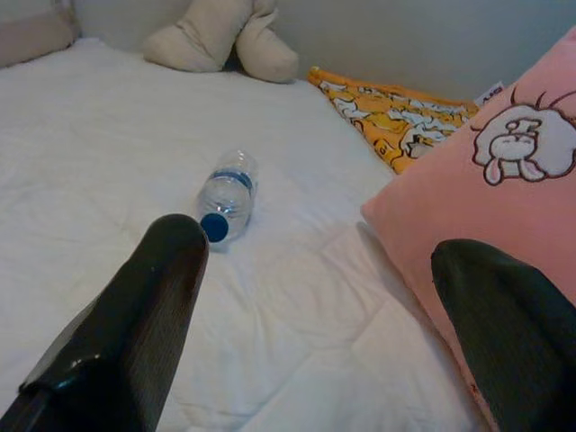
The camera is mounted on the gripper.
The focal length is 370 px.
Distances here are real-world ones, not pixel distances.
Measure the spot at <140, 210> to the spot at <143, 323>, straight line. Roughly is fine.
402 millimetres
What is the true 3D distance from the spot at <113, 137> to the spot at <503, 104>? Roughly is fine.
545 millimetres
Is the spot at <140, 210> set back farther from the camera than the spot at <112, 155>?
no
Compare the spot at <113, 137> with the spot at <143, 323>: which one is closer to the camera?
the spot at <143, 323>
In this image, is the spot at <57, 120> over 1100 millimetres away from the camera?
no
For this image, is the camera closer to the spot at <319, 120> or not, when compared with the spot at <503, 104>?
no
